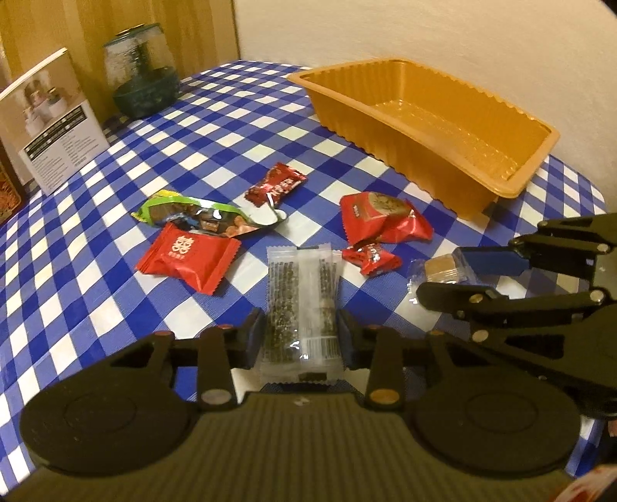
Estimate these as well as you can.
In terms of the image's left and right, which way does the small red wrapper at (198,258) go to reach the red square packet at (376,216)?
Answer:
right
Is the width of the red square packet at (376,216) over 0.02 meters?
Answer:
yep
